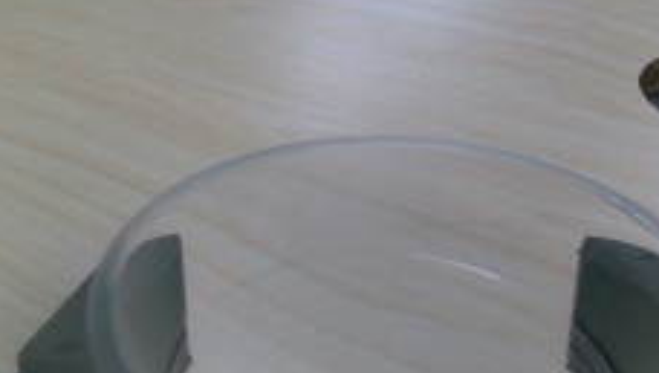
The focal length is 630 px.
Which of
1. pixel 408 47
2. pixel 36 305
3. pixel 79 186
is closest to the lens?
pixel 36 305

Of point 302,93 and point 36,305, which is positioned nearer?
point 36,305

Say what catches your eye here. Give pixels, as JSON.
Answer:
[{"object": "single clear plastic cup", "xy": [408, 371]}]

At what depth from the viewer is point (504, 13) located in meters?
0.295

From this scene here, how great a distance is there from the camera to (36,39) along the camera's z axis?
30.4 centimetres

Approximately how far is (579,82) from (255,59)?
135 mm

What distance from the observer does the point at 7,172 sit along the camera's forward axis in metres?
0.236

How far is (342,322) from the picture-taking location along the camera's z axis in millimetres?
171

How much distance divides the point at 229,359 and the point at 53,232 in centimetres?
9.0

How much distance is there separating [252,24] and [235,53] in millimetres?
24

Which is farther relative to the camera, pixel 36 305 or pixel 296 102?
pixel 296 102

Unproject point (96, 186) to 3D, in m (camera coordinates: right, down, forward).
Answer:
(-0.084, 0.000, 0.227)

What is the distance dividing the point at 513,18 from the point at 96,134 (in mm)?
188

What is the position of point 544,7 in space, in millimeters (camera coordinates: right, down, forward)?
(99, -82, 296)

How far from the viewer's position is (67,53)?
0.960 feet

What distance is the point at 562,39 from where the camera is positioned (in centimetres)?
27.8

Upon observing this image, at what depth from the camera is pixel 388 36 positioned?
287 mm

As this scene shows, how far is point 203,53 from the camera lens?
28.6 centimetres
